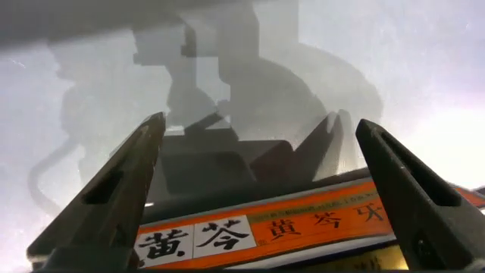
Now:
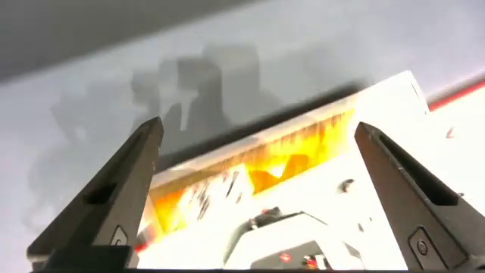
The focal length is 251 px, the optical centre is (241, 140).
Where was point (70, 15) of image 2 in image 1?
out of view
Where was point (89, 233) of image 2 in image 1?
on the gripper
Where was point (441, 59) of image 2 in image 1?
out of view
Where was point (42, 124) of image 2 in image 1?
out of view
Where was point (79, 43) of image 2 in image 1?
out of view
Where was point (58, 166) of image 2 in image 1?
out of view
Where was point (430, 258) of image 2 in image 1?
on the gripper
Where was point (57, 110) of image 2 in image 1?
out of view
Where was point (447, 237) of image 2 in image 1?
on the gripper
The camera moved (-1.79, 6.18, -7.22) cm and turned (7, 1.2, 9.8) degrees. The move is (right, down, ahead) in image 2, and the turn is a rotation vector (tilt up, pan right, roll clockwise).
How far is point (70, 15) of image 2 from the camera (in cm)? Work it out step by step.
Same point in image 1: out of view, so can't triangulate
Depth ~ 18.9 cm
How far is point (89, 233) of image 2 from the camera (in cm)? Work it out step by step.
Same point in image 1: it moves with the camera, so can't triangulate
Depth ~ 6.8 cm
